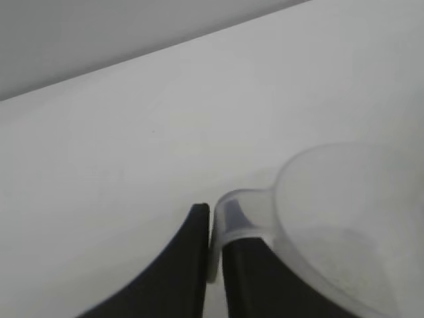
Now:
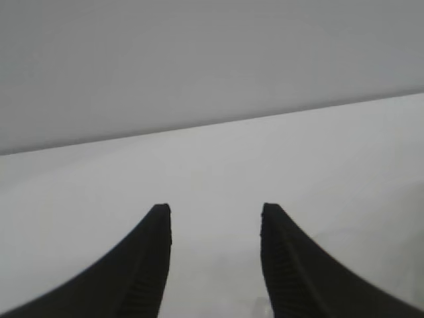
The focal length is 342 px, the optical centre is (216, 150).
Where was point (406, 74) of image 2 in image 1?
out of view
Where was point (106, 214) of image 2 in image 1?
[47, 170]
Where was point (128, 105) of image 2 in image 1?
[51, 21]
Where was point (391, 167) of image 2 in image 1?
[414, 46]
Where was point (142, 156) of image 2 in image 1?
[86, 88]
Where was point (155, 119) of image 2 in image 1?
[94, 37]
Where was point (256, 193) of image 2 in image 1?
[236, 111]
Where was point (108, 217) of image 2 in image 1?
[50, 173]
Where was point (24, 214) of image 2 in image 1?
out of view
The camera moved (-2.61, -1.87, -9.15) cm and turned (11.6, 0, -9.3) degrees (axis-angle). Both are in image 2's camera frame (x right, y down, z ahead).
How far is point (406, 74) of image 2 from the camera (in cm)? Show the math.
Match in image 1: out of view, so can't triangulate
Estimated depth ≈ 46.8 cm
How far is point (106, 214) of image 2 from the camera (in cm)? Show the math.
Match in image 1: (47, 170)
Lens distortion: small
Without the rotation = (47, 170) rotated by (-11.6, 0, 9.3) degrees = (36, 212)
Parallax in x = 36 − 106 = -70 px
Pixels from centre = 36 − 216 = -180 px
Depth = (focal length × move right − pixels from centre × move ahead) / parallax = (342 × (-2.61) − (-180) × (-9.15)) / (-70) = (-892.62 − 1647) / (-70) = -2539.62 / (-70) = 36.3 cm
